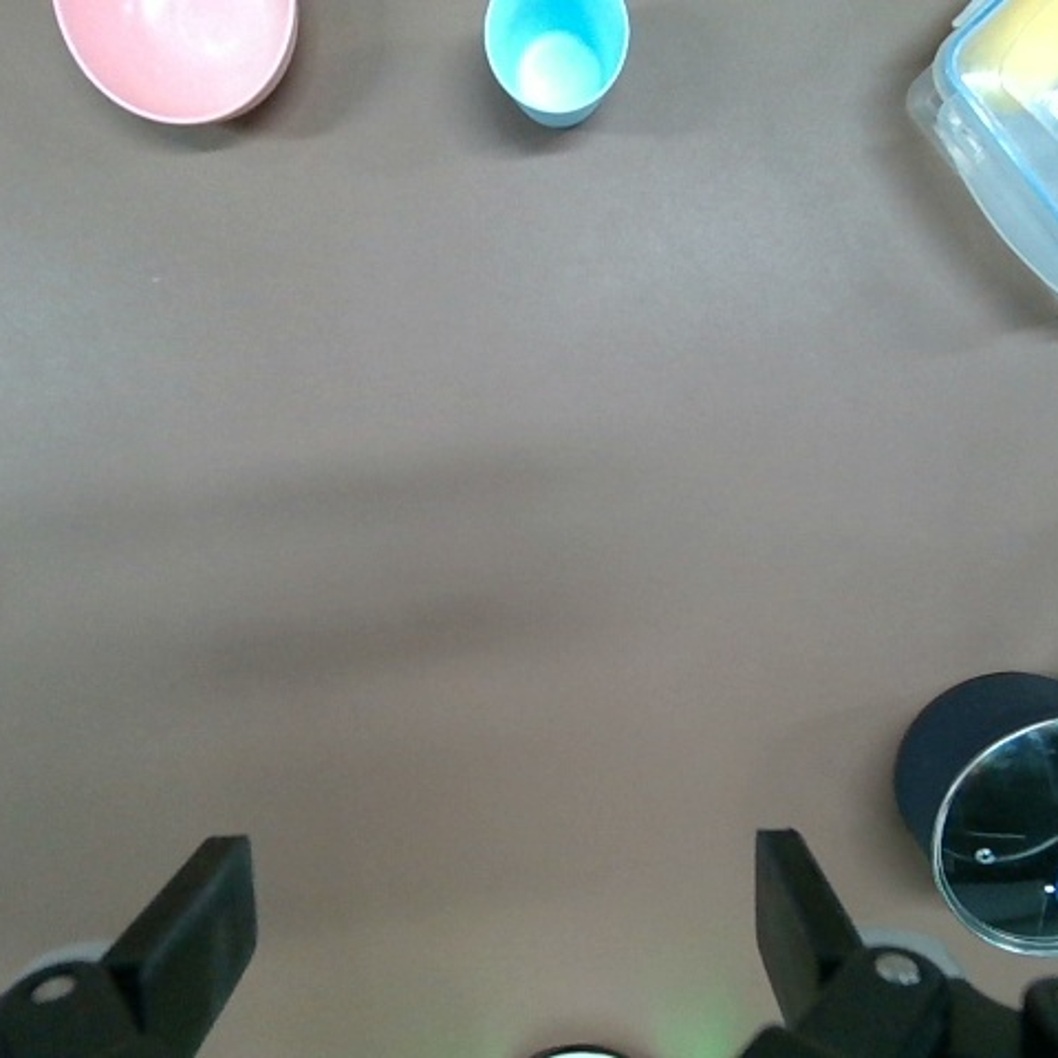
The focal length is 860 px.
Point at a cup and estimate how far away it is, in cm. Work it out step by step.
Position in the image: (556, 54)
Endpoints: (490, 63), (622, 63)
Size in pixels = 622 - 490 = 132 px
Physical size ~ 7.6 cm
Depth = focal length * physical size / size in pixels = 860 * 7.6 / 132 = 49.5 cm
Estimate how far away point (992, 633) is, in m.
0.601
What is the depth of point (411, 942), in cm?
66.4
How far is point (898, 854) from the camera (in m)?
0.642
